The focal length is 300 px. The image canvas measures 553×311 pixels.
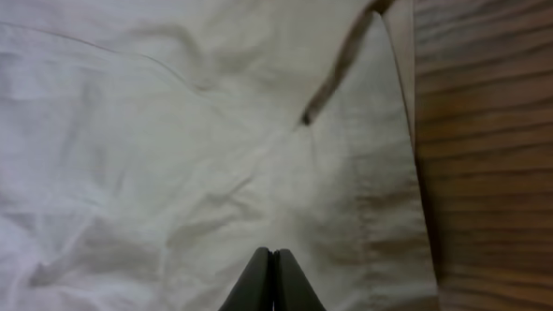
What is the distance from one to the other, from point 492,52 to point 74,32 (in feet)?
0.810

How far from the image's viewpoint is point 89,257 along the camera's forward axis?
0.834ft

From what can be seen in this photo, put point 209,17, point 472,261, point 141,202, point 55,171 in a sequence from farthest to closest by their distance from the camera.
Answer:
point 55,171 > point 141,202 > point 209,17 > point 472,261

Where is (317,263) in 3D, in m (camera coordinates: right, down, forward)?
(0.024, 0.062, 0.174)

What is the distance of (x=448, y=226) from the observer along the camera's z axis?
14.4 cm

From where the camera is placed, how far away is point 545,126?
0.399 feet

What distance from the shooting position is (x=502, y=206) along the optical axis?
0.134 metres

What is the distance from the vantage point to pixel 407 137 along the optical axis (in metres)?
0.142

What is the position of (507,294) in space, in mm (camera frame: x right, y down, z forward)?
(107, 64, 141)

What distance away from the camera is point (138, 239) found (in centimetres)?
22.7

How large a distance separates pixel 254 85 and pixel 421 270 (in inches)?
5.06

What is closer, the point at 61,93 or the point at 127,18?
the point at 127,18

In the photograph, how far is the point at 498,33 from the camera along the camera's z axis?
0.120 metres

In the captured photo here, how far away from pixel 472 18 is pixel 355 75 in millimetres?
51

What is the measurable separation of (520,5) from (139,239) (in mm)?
255

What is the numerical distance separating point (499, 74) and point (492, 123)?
0.020m

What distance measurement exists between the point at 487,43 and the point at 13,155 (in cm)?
35.6

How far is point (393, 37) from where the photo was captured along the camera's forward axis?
13.4 cm

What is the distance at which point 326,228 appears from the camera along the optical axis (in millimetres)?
167

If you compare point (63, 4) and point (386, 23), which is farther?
point (63, 4)

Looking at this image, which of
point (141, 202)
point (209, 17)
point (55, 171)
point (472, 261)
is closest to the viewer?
point (472, 261)

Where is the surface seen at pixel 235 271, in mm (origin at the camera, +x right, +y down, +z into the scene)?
(-27, 76, 199)
